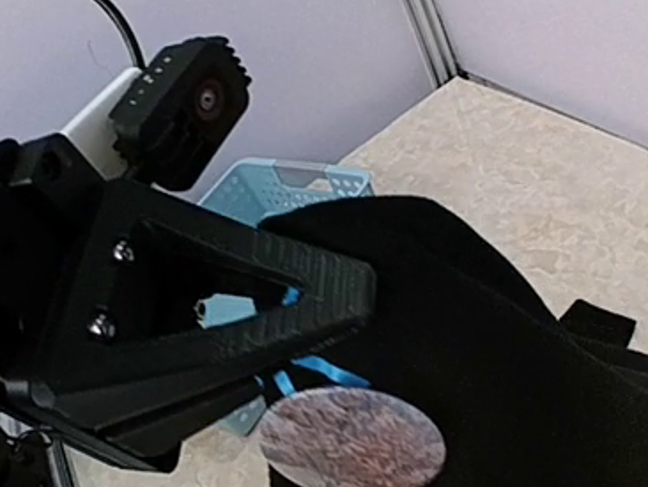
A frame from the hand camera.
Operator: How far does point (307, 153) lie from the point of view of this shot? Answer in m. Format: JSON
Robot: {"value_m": 0.830}
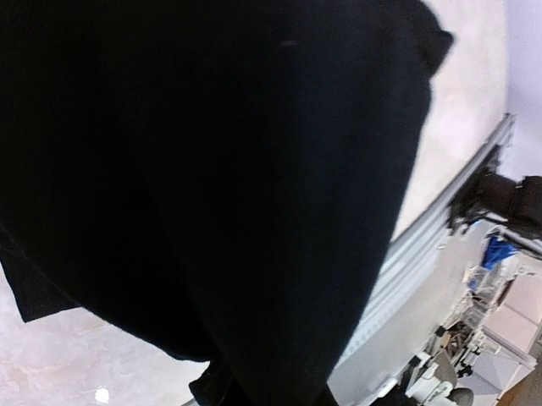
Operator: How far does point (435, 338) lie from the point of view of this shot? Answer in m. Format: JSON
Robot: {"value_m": 0.663}
